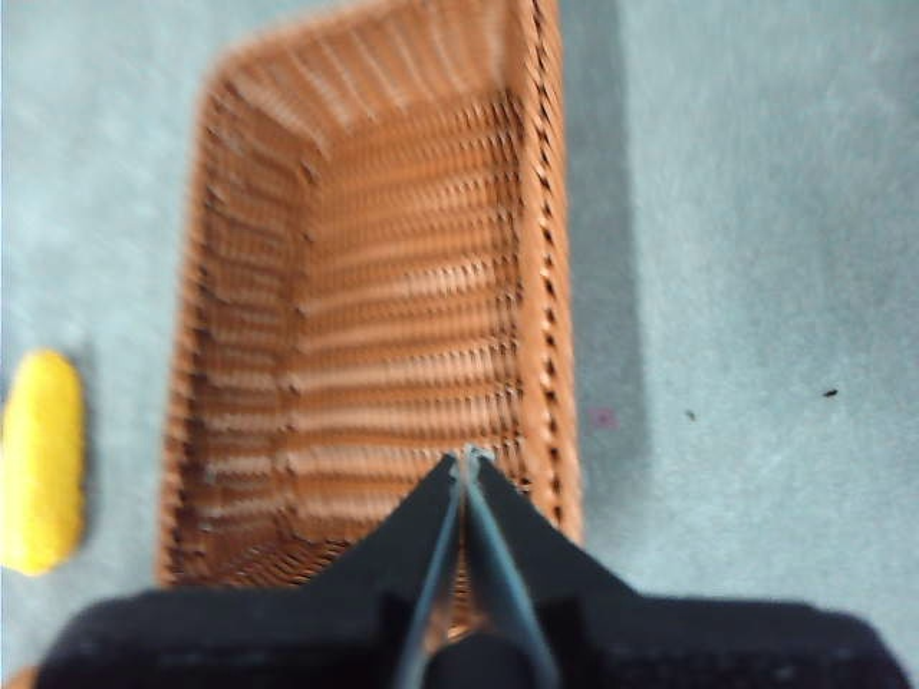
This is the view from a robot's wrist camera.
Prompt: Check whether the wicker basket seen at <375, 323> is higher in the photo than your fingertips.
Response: yes

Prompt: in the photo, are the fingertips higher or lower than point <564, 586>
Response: higher

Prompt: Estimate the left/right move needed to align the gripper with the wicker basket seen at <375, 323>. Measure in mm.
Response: left: 48 millimetres

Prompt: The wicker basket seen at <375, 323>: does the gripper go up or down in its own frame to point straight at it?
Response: down

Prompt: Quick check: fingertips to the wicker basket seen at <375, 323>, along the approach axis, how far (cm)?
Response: 19.4 centimetres

